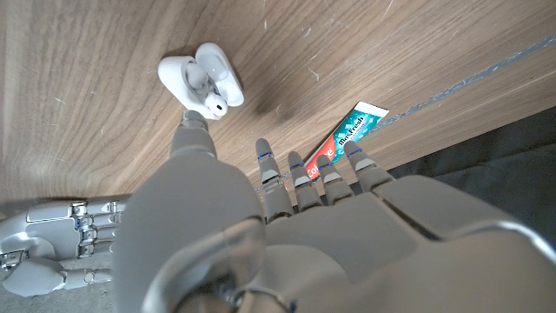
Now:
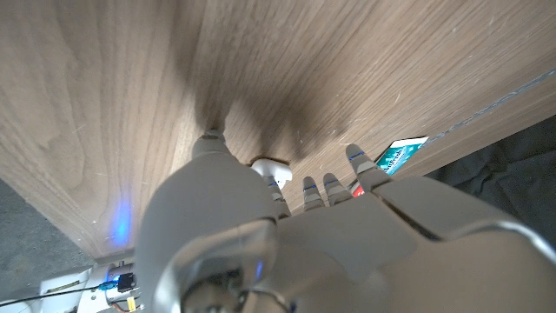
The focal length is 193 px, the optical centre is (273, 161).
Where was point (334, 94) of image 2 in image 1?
out of view
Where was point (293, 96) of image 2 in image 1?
out of view
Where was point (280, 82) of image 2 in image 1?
out of view
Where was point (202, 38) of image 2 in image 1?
out of view
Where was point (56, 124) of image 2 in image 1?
out of view
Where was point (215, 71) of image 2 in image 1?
out of view
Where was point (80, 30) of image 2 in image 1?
out of view
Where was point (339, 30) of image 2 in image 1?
out of view
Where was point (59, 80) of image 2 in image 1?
out of view
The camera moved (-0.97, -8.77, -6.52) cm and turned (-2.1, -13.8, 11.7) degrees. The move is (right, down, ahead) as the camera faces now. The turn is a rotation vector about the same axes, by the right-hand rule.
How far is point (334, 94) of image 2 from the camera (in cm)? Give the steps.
In image 1: out of view, so can't triangulate
Depth by eye ≈ 15.0 cm
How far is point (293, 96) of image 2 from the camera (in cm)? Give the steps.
In image 1: out of view, so can't triangulate
Depth by eye ≈ 14.1 cm
